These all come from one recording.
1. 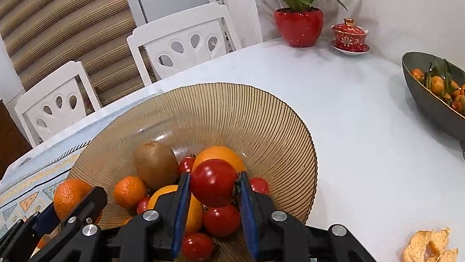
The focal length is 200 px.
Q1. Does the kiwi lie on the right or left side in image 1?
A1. left

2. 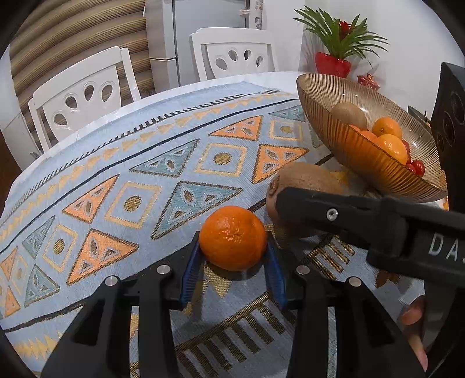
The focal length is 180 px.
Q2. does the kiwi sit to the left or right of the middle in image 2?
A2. right

